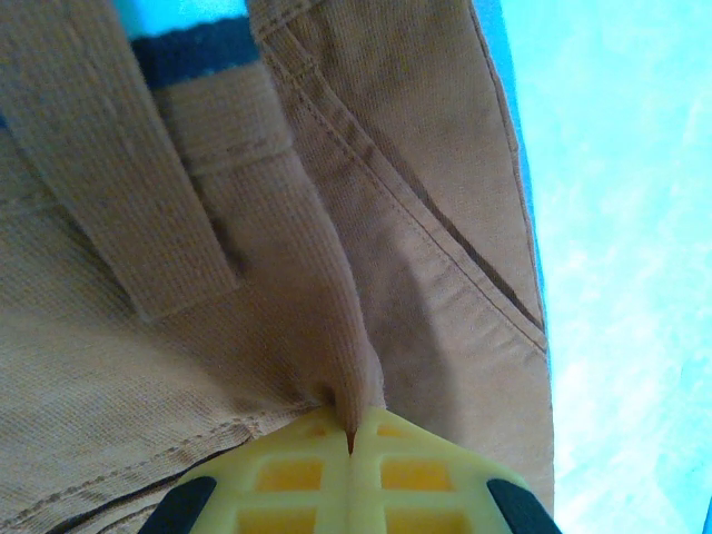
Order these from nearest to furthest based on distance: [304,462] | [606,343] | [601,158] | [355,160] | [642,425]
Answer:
[304,462], [355,160], [601,158], [606,343], [642,425]

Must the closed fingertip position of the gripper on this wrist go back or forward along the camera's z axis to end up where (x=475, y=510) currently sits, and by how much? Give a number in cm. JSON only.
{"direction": "back", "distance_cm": 3.6}

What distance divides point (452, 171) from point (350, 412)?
0.08 m

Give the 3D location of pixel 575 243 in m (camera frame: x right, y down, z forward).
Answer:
(0.092, -0.011, 0.177)

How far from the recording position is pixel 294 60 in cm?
10.3

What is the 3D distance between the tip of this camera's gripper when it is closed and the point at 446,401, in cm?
9.6

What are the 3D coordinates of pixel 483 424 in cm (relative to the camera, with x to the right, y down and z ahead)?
(6.2, 7.0, 20.0)

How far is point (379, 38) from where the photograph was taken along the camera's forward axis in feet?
0.35

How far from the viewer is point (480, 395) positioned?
0.616ft

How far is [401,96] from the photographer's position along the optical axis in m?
0.12

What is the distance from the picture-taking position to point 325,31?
0.10m

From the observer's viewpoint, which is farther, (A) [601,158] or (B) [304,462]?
(A) [601,158]

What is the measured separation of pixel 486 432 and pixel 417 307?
92 millimetres

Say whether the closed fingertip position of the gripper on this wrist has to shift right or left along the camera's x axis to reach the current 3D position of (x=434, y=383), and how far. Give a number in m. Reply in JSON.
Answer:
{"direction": "right", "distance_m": 0.033}

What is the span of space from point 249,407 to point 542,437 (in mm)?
183

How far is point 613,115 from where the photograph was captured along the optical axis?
0.15 m

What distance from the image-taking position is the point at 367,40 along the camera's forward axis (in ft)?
0.34

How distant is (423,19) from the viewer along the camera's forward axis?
0.11 m

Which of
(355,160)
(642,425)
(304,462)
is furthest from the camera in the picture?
(642,425)

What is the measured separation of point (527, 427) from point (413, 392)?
0.295 ft

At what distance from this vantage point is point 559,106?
5.50 inches

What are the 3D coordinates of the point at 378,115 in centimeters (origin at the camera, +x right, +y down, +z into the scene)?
(0.8, -4.1, 11.5)

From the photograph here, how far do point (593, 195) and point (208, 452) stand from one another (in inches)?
6.38

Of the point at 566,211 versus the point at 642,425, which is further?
the point at 642,425

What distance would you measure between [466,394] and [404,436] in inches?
4.50

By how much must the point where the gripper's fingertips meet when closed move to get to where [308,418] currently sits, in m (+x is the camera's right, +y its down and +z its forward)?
(-0.009, -0.006, -0.009)

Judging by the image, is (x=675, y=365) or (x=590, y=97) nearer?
(x=590, y=97)
